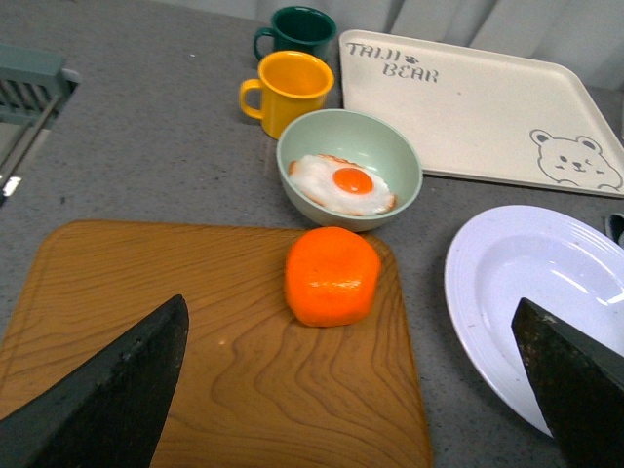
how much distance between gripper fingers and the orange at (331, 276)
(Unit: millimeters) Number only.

165

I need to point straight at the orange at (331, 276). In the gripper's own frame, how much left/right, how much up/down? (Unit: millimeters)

right by 3 and down by 88

